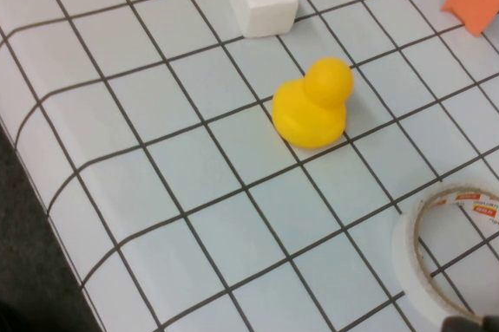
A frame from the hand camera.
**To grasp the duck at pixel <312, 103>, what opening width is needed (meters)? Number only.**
0.044

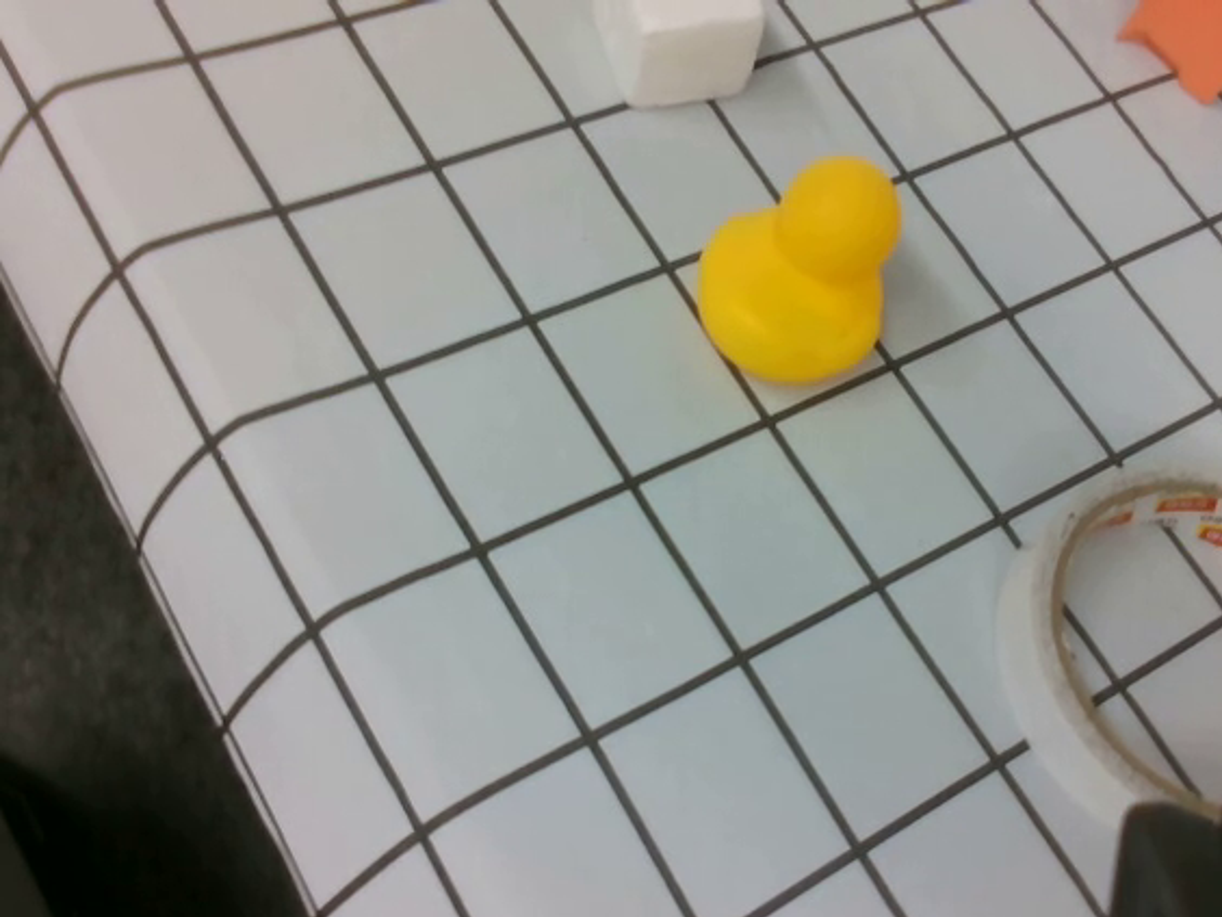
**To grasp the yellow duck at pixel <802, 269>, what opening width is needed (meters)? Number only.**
0.044

